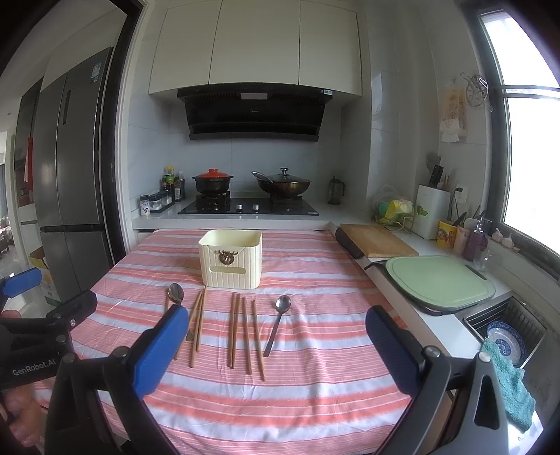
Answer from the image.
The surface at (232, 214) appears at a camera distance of 105.6 cm.
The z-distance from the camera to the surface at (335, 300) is 52.3 cm.
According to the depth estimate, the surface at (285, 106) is 114.4 cm from the camera.
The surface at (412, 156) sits 87.2 cm from the camera.
